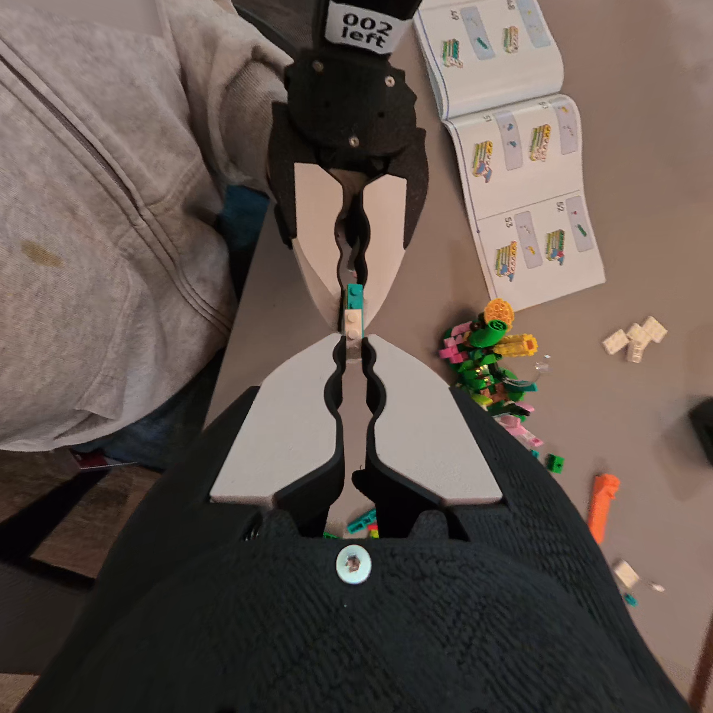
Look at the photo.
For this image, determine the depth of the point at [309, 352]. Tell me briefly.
The point at [309, 352] sits 11.2 centimetres from the camera.

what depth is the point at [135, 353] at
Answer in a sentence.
The point at [135, 353] has a depth from the camera of 23.8 centimetres.

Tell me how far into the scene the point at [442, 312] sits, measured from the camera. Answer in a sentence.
From where the picture was taken, the point at [442, 312] is about 29.0 centimetres away.

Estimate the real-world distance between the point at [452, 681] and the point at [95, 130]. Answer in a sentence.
The point at [452, 681] and the point at [95, 130] sit about 24.4 centimetres from each other.

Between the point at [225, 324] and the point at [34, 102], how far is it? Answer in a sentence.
The direct distance between the point at [34, 102] and the point at [225, 324] works out to 20.6 centimetres.

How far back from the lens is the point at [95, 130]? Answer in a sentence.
Looking through the camera, the point at [95, 130] is about 15.4 centimetres away.

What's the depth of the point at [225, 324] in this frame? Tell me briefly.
The point at [225, 324] sits 32.2 centimetres from the camera.

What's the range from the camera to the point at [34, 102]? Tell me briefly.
The point at [34, 102] is at a depth of 13.1 centimetres.

